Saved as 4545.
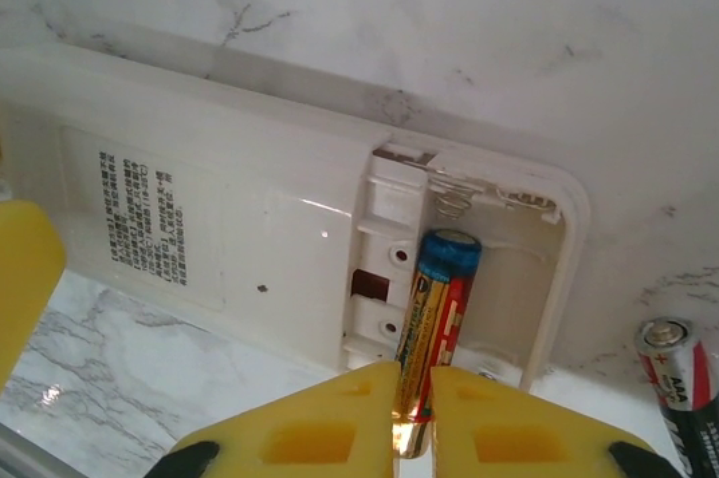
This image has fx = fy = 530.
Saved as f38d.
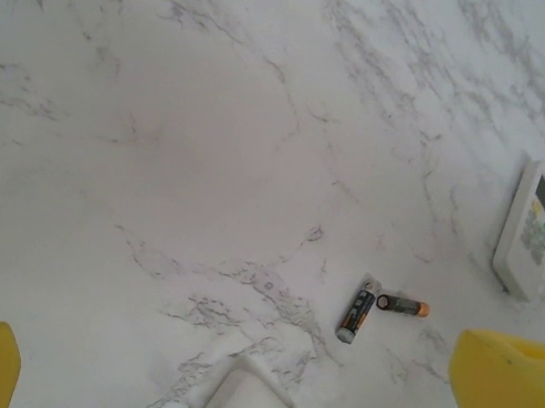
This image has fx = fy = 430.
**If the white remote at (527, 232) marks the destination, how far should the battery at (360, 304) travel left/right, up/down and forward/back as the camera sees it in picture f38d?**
Right by 17.6 centimetres; up by 3.7 centimetres; forward by 11.0 centimetres

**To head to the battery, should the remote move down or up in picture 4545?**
Down

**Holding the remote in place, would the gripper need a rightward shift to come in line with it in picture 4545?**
No

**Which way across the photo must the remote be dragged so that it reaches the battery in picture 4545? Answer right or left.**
Right

